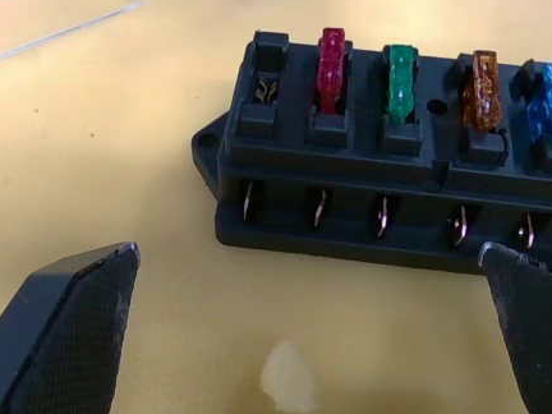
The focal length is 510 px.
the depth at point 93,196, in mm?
Roughly 132 millimetres from the viewpoint.
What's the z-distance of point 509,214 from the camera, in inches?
Roughly 4.4 inches.
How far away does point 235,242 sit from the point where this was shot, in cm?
Somewhere near 11.7 centimetres.
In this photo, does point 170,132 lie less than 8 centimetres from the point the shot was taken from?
No.
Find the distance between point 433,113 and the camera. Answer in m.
Estimated at 0.122 metres.
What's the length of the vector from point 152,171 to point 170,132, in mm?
Approximately 14 millimetres.
